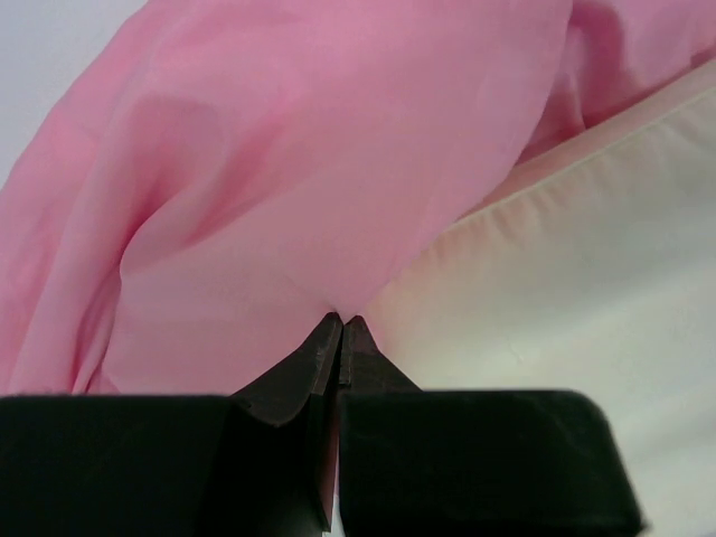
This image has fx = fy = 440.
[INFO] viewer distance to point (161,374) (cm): 21
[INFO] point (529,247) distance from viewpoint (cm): 20
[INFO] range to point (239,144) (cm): 19
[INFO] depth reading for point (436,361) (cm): 21
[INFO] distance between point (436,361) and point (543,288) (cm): 6
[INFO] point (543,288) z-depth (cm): 20
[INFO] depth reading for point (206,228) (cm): 20
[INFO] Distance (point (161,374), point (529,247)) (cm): 19
